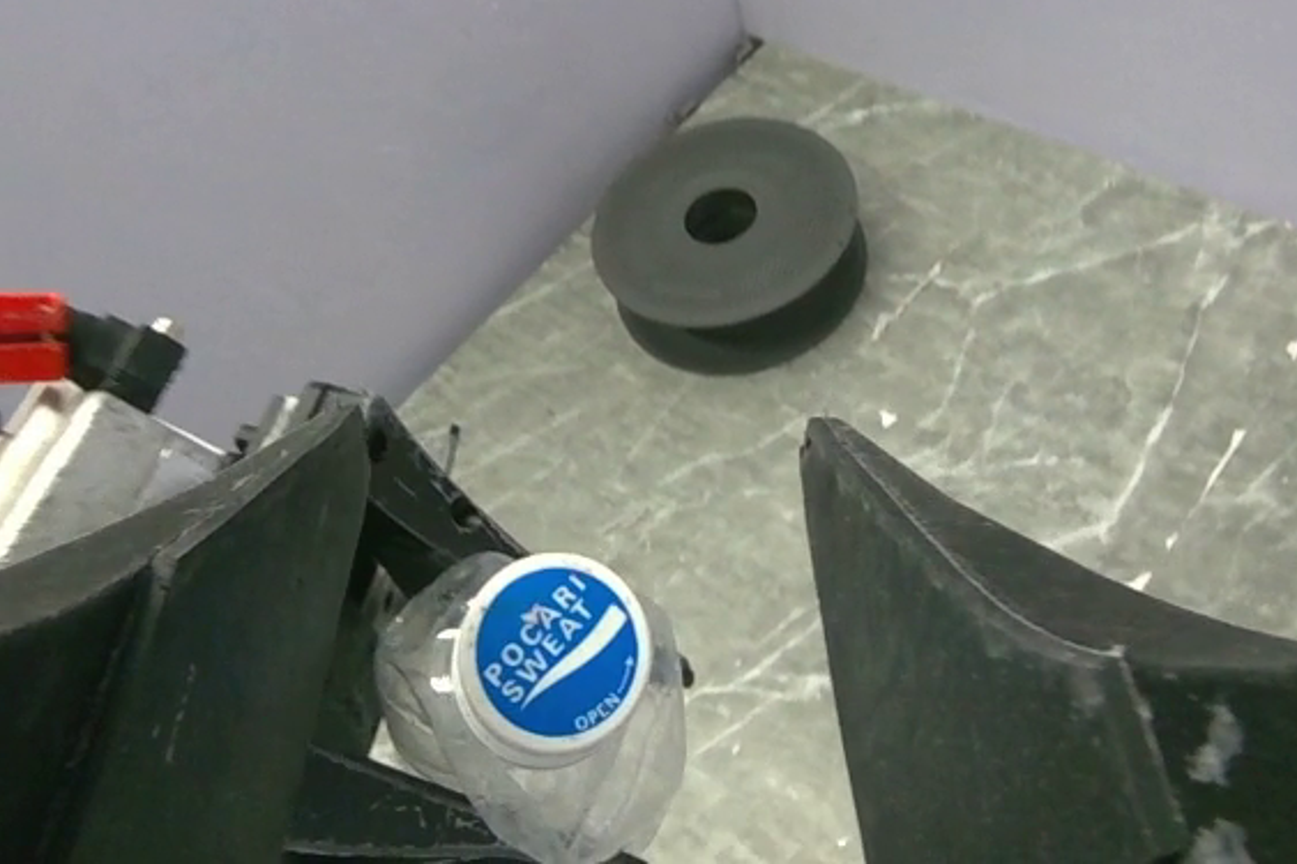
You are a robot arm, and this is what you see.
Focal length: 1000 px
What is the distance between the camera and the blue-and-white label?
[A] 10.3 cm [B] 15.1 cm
B
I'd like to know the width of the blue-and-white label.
2.5 cm.
